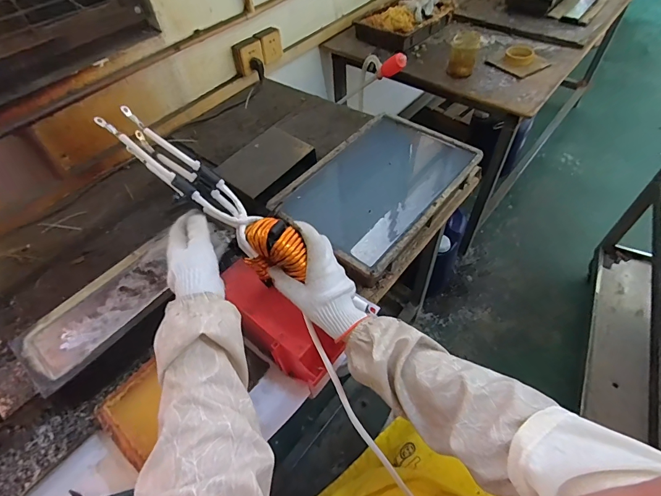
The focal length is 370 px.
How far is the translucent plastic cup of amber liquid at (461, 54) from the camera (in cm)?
119.2
